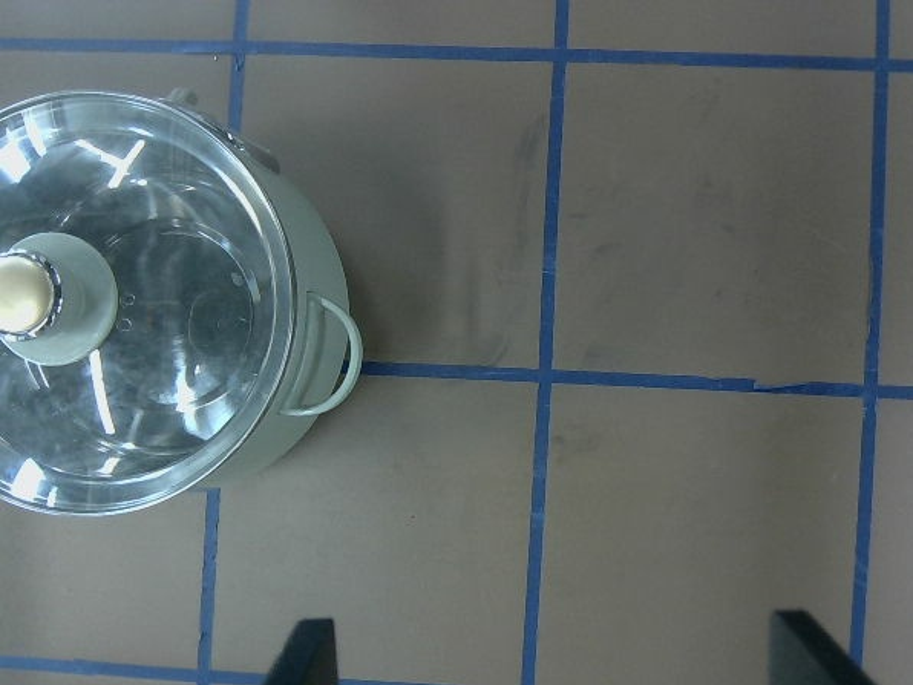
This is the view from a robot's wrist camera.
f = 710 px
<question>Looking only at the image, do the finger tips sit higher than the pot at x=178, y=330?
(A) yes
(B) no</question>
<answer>(B)</answer>
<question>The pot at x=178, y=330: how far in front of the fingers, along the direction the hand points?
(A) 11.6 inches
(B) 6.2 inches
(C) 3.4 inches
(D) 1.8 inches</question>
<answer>(A)</answer>
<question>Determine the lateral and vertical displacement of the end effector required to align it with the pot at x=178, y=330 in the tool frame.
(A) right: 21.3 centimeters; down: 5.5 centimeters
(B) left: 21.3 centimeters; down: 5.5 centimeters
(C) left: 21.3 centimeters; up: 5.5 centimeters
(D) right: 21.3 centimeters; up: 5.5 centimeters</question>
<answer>(C)</answer>
